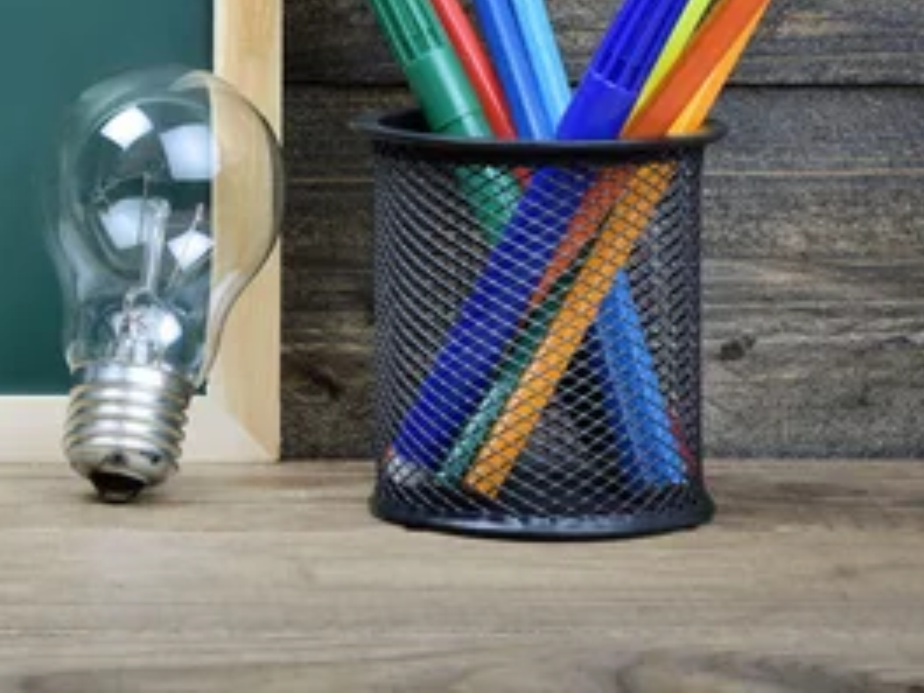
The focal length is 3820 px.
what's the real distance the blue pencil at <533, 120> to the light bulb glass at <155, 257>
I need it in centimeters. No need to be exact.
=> 10 centimeters
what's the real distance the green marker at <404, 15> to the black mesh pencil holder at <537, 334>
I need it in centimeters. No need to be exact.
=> 8 centimeters
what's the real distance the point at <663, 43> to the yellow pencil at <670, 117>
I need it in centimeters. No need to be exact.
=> 2 centimeters
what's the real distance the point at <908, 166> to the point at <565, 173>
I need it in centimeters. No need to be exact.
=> 14 centimeters
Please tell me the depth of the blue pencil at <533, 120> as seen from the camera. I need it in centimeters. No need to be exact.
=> 90 centimeters
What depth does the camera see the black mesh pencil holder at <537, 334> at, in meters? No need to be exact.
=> 0.89 meters
